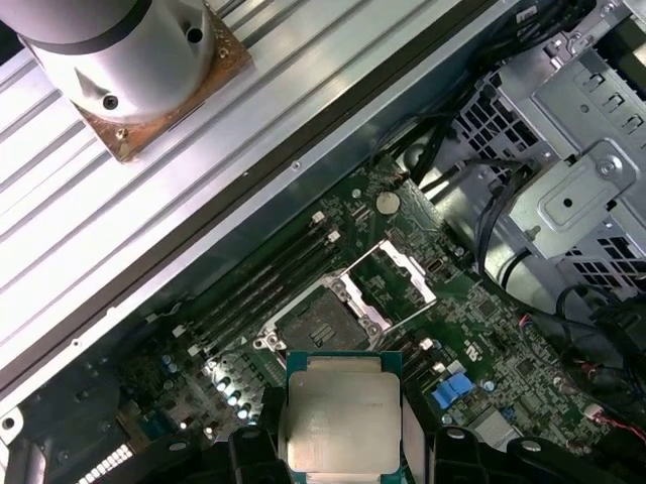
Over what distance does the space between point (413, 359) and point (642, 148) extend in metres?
0.220

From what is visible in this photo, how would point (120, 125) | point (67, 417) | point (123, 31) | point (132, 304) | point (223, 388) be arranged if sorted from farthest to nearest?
point (120, 125)
point (223, 388)
point (123, 31)
point (67, 417)
point (132, 304)

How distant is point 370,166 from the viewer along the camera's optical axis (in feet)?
1.116

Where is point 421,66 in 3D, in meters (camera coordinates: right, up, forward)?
(0.050, 0.090, 0.199)

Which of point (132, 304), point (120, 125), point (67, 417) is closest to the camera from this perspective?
point (132, 304)

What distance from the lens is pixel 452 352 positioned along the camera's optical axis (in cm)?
33.6

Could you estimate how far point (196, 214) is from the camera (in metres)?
0.195

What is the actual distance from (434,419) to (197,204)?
29.9 centimetres

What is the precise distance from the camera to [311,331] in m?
0.336

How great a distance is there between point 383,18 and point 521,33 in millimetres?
160

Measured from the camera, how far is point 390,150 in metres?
0.362

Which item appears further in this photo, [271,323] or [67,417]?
[271,323]

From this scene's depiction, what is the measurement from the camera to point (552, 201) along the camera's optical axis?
0.858 feet

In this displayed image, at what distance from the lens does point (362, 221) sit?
34.5cm

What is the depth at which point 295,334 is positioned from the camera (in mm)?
336

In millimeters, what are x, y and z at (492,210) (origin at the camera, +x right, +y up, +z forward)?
(120, 25, 280)

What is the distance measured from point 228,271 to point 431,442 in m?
0.254

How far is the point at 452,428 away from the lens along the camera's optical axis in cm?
11.4

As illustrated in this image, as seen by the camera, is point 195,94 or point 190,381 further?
point 195,94

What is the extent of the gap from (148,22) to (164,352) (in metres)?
0.258

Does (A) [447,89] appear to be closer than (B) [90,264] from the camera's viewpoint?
Yes

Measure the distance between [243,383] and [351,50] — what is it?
0.316 m

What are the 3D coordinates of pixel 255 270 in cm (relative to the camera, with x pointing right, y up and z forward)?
(-5.5, -2.1, 34.0)
